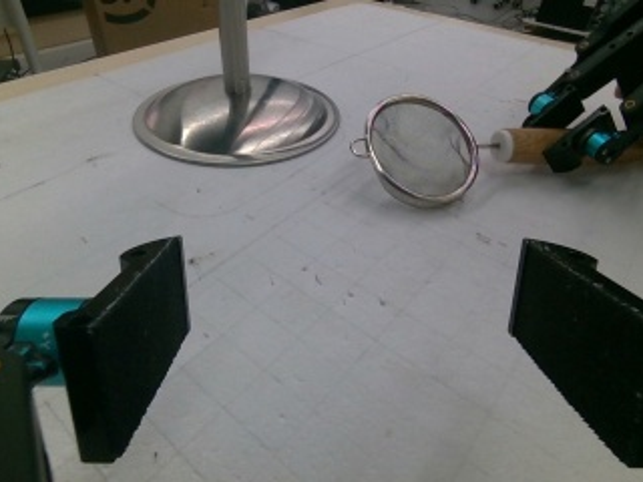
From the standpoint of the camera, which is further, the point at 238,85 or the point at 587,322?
the point at 238,85

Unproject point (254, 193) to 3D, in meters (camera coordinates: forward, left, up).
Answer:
(0.247, 0.038, 0.027)

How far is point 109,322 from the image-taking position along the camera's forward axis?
68mm

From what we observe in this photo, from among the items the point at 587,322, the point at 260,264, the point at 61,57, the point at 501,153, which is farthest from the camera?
the point at 61,57

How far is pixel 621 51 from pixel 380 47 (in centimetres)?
24.5

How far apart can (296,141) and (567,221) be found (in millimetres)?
168

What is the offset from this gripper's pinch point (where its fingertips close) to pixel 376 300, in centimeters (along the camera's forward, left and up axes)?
(7.8, -1.8, -1.8)

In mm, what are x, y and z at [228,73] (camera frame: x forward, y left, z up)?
(300, 65, 116)

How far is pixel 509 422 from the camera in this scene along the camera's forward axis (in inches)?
6.01

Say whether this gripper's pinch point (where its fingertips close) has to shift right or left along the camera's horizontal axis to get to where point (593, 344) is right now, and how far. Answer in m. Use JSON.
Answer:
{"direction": "right", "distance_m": 0.041}

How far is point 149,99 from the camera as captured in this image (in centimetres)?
32.2

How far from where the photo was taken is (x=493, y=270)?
0.212 meters

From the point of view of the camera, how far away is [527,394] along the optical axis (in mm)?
161

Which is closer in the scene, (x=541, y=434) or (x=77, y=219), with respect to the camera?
(x=541, y=434)

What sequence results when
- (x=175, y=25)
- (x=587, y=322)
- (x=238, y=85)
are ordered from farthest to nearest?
(x=175, y=25), (x=238, y=85), (x=587, y=322)

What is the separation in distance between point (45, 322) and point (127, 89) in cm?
32.1

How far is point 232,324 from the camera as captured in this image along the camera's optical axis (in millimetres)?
176

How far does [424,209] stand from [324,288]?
0.278ft

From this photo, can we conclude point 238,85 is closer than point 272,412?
No

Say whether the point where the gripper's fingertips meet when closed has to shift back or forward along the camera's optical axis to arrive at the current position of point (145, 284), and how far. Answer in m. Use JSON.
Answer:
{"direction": "back", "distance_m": 0.033}

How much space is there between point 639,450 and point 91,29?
1.984 meters

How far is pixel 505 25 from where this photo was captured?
284.5cm

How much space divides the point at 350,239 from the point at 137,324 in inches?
5.98

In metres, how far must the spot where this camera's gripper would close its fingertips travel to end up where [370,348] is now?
0.069

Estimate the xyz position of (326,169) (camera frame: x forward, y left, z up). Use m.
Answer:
(0.271, -0.003, 0.044)

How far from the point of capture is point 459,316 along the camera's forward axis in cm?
18.8

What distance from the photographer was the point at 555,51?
1.595 ft
